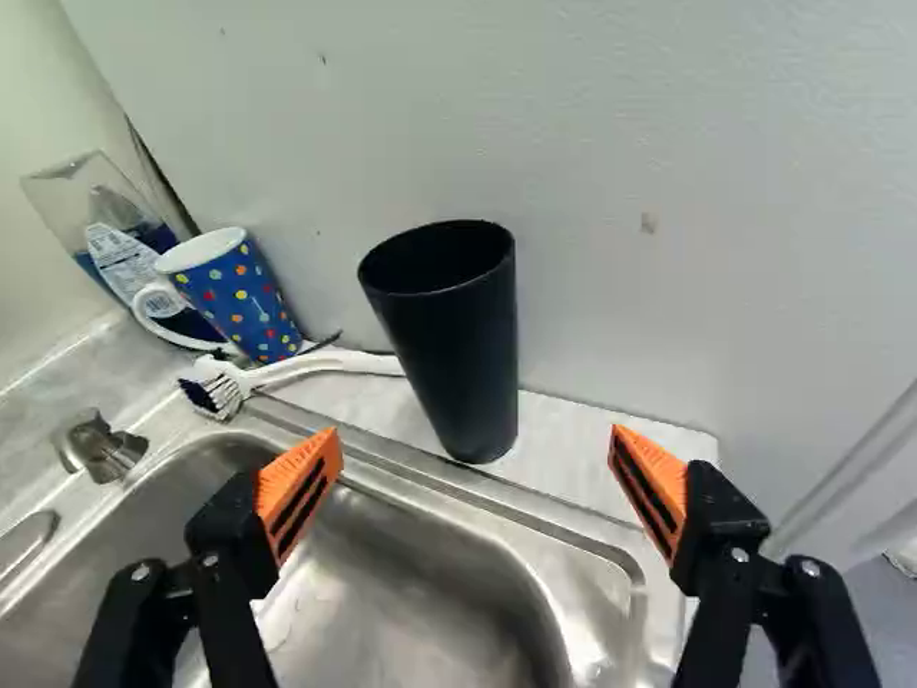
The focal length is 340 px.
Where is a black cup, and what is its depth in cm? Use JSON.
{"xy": [460, 346], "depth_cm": 18.8}
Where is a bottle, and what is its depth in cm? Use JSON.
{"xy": [125, 265], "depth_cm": 34.0}
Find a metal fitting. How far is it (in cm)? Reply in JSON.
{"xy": [101, 443], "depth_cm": 31.6}
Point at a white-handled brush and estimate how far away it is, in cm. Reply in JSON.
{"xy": [318, 363], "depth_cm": 37.9}
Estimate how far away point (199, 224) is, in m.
0.40
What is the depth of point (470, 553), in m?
0.25
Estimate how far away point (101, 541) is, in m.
0.30
